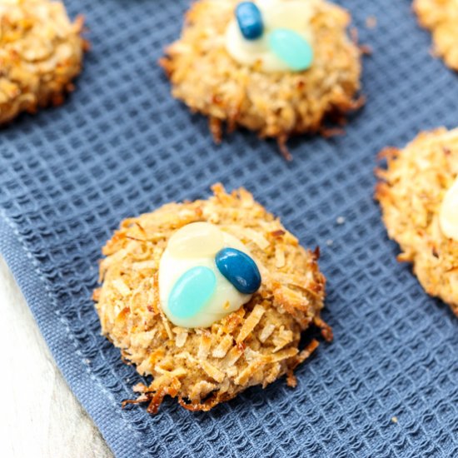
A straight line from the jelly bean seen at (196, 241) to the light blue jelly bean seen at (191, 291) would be 0.6 inches long.
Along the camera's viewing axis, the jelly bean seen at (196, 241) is 12.0 inches out.
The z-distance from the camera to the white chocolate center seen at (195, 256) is 12.0 inches.
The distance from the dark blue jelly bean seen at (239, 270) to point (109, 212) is 2.4 inches.
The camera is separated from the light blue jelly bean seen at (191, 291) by 11.8 inches.
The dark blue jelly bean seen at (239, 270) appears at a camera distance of 11.8 inches.
